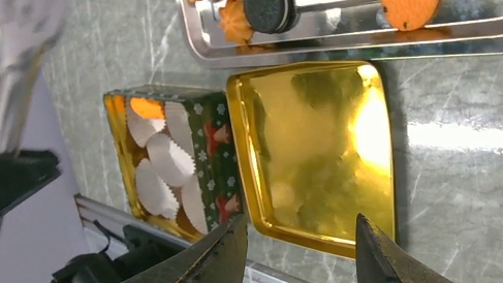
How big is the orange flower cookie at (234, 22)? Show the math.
Real size ~ 3.9 cm
Edges: (227, 1), (241, 43)
Size in pixels = sqrt((241 - 227)**2 + (43 - 1)**2) = 44 px
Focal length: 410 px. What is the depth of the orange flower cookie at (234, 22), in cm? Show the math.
Distance from the camera = focal length * real size / size in pixels = 410 * 3.9 / 44 = 36.3 cm
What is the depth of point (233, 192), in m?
0.452
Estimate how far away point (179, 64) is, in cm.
46.2
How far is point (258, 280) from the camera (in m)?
0.505
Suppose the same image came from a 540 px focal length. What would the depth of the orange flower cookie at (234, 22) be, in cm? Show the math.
Distance from the camera = focal length * real size / size in pixels = 540 * 3.9 / 44 = 47.9 cm
